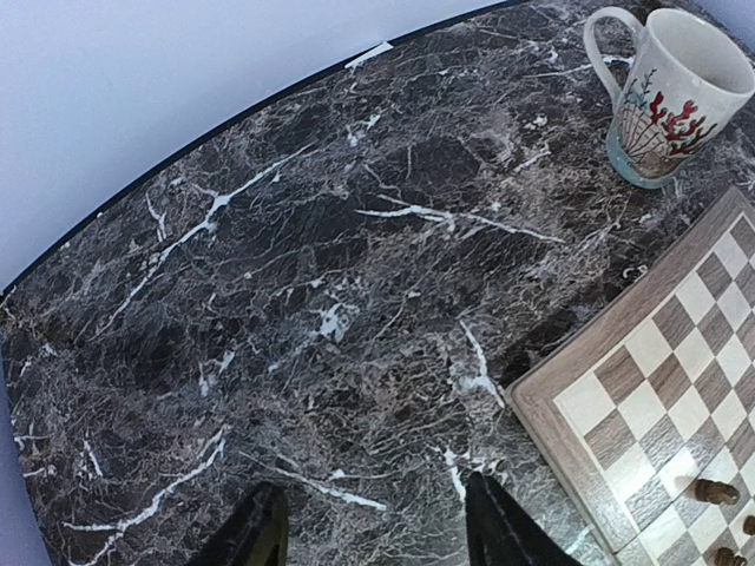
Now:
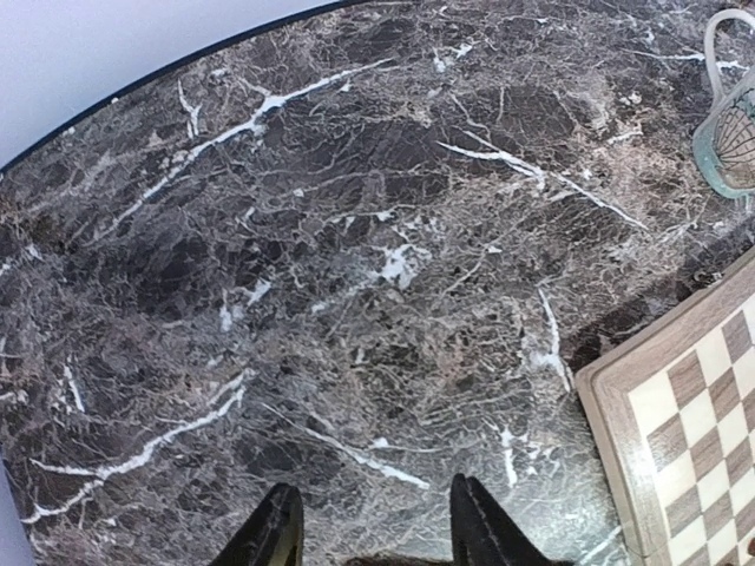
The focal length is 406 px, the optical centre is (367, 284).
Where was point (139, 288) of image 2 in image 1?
[135, 370]
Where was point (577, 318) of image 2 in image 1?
[501, 340]
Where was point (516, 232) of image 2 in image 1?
[432, 275]
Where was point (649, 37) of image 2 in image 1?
[552, 56]
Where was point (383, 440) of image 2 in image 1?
[340, 471]
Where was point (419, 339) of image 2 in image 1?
[357, 381]
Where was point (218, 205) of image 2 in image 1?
[188, 295]
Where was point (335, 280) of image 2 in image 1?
[283, 342]
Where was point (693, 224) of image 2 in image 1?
[615, 225]
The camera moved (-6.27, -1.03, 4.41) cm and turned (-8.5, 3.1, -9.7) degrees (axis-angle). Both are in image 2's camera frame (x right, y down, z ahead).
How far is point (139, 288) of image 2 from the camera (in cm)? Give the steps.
In image 1: (135, 370)
Lens distortion: too large to triangulate
Depth ~ 26.6 cm
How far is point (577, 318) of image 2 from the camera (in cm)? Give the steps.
In image 1: (501, 340)
Lens distortion: too large to triangulate
Depth ~ 24.3 cm
